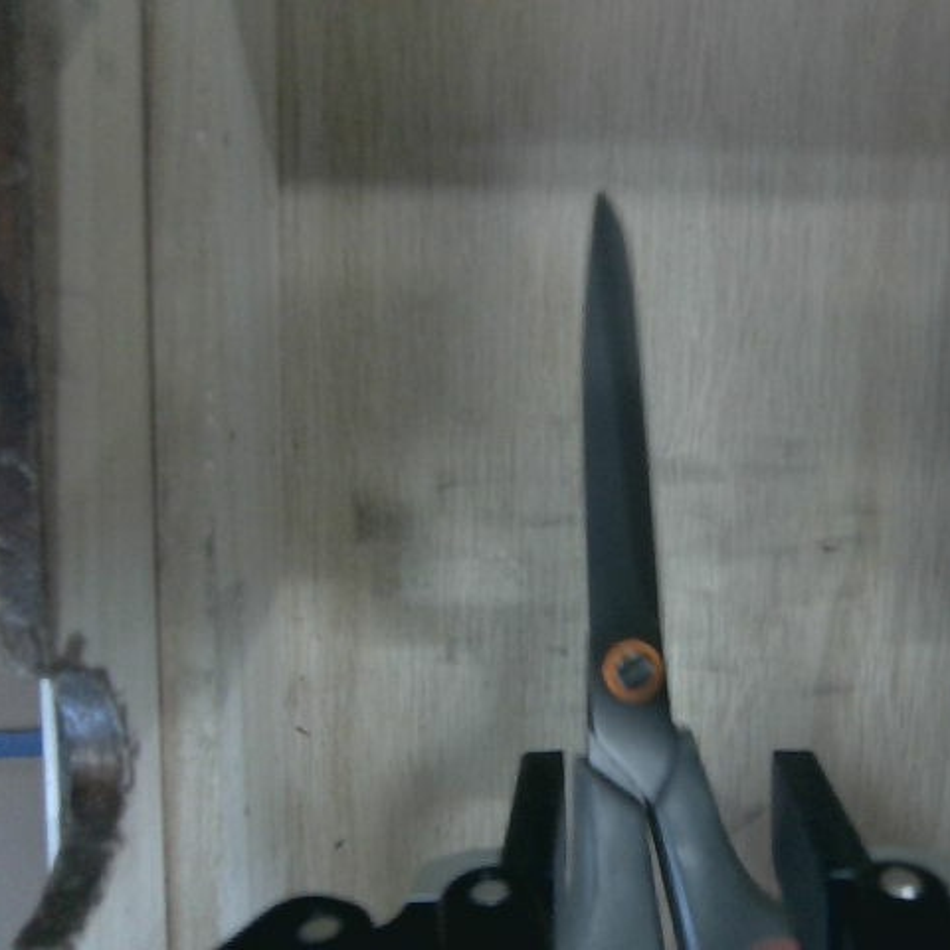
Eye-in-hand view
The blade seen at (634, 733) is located 1.0 inches from the end effector's fingertips.
